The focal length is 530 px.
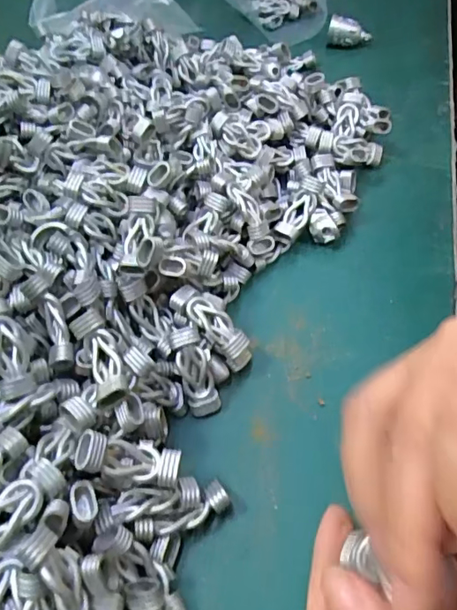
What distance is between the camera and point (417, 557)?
0.156 metres

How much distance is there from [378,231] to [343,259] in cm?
3.2

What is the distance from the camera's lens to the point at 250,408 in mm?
274

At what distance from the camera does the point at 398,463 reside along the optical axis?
168mm

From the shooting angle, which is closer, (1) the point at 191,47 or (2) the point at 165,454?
(2) the point at 165,454

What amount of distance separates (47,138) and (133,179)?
55 mm

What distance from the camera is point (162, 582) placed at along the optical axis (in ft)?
0.727

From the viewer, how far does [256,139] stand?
1.117 ft

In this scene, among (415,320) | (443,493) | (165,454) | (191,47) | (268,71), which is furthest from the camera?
(191,47)

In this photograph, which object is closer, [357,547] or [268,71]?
[357,547]

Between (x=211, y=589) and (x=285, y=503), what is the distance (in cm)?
4.7

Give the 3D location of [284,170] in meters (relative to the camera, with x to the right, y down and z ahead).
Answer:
(0.039, -0.094, 0.362)

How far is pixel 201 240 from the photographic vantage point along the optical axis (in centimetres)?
29.0

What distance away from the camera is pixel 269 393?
278 mm

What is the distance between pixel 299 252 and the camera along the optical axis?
0.332 meters

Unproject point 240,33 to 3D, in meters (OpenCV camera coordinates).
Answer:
(0.012, -0.266, 0.503)

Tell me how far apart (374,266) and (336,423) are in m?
0.108

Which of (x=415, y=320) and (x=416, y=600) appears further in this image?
(x=415, y=320)

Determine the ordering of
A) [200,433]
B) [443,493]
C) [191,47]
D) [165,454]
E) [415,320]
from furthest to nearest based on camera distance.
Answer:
[191,47], [415,320], [200,433], [165,454], [443,493]

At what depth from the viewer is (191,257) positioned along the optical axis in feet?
0.934

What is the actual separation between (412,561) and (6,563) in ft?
0.473

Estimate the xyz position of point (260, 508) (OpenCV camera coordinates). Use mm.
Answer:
(15, 93, 249)
